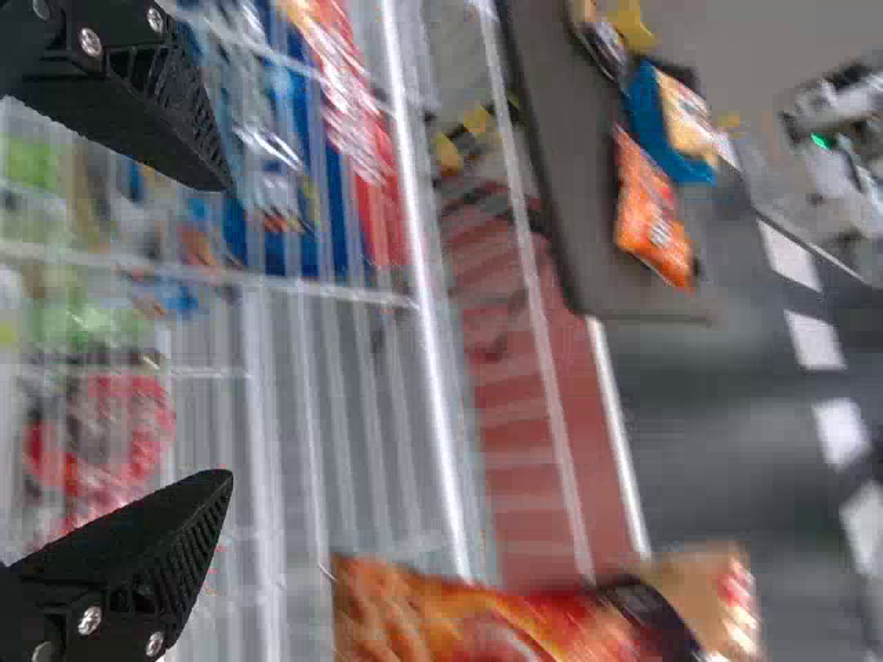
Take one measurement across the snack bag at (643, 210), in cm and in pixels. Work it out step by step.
Actual span ≈ 35.0 cm
Edge pixels: (618, 126), (664, 279)
Span in pixels = √((664 − 618)² + (279 − 126)²) = 160 px
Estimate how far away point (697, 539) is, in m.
2.69
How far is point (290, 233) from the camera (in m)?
0.40
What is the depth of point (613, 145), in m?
1.17
